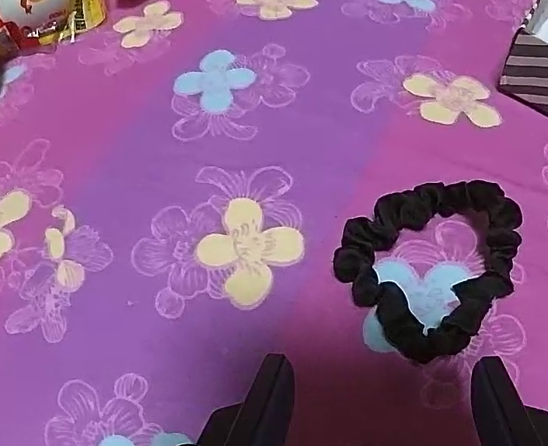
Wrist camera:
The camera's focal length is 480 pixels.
<question>Give a pixel on a black scrunchie, and its distance along the optical axis in cm.</question>
<answer>[429, 264], 16.3 centimeters</answer>
<question>Along the viewing direction, how far away is the pink flowered cloth seen at [308, 73] (cm)? Number only.</question>
<answer>21.7</answer>
<question>How far is pixel [508, 226] from me, looking through this camera (cm)? Number only.</question>
<answer>15.4</answer>
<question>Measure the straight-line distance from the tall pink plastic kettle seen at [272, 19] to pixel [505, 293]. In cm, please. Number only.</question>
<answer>can't see any tall pink plastic kettle</answer>
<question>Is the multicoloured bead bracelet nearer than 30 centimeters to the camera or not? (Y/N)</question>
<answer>no multicoloured bead bracelet visible</answer>
<question>Between pixel [542, 184] and pixel [97, 394], how far is it (cm)? Number only.</question>
<answer>19.0</answer>
